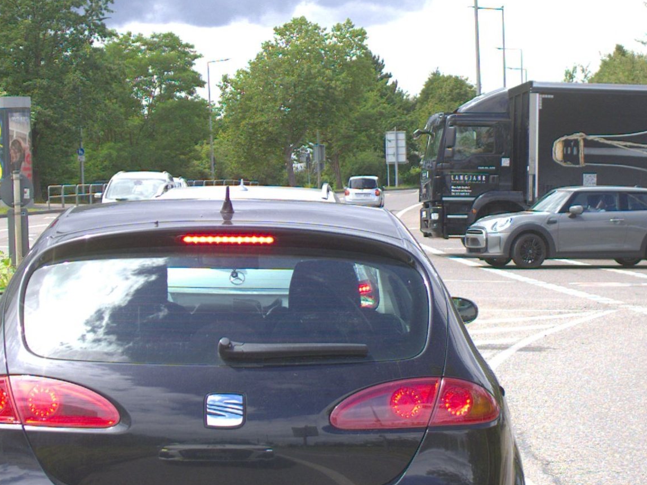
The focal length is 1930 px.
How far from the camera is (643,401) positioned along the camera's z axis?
13.8 meters

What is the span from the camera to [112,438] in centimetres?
511

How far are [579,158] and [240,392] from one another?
110 feet

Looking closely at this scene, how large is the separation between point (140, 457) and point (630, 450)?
6.51 m

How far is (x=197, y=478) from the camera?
507 centimetres

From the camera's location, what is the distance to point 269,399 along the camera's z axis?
202 inches

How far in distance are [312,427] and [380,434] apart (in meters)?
0.21

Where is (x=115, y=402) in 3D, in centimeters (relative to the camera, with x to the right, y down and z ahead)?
(-56, 43, 518)

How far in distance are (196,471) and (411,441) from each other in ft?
1.89

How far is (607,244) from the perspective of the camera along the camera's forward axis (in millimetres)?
33610

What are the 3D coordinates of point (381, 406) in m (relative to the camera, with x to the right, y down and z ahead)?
(0.15, 0.43, 5.16)

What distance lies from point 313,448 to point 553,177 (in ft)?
112

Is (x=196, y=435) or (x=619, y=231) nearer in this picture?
(x=196, y=435)

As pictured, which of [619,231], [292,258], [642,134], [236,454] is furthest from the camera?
[642,134]

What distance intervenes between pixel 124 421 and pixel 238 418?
1.11 feet

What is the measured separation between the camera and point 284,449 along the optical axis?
199 inches

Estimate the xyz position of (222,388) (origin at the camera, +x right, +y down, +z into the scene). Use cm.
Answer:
(-26, 38, 504)

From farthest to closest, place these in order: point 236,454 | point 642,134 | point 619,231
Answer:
point 642,134
point 619,231
point 236,454

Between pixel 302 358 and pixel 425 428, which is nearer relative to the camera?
pixel 425 428

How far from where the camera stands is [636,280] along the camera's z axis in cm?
2938

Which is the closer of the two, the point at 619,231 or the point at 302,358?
the point at 302,358

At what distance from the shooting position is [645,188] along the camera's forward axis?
112ft

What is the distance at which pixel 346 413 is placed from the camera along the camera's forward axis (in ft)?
17.1
